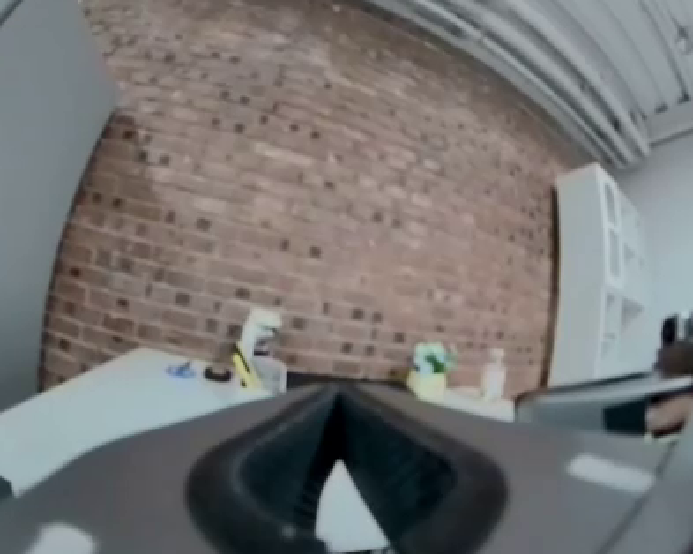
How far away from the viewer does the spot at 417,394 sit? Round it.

78 centimetres

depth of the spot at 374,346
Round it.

89 centimetres

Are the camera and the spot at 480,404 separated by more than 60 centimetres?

yep

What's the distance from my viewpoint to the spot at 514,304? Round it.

115 centimetres

